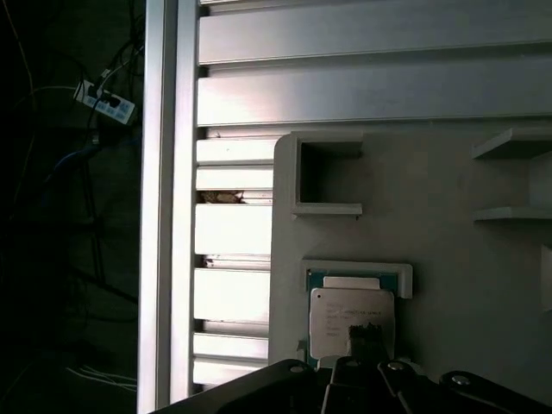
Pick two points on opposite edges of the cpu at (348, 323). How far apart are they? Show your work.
Actual size ≈ 4.3 cm
Opposite edges: (309, 323), (395, 323)
Size in pixels = 395 − 309 = 86 px
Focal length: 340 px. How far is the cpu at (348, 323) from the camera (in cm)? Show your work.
Depth = focal length × actual size ÷ size in pixels = 340 × 4.3 ÷ 86 = 17.0 cm
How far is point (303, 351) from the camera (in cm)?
18.4
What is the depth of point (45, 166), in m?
1.225
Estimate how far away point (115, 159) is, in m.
1.172
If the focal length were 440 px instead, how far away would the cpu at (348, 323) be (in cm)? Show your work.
Depth = focal length × actual size ÷ size in pixels = 440 × 4.3 ÷ 86 = 22.0 cm
